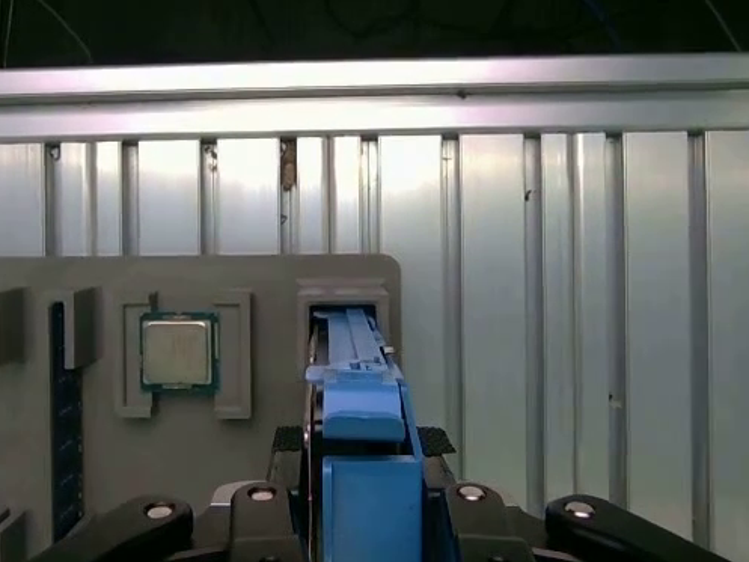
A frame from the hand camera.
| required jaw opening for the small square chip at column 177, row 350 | 3.5 cm. |
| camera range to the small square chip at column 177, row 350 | 27.6 cm. |
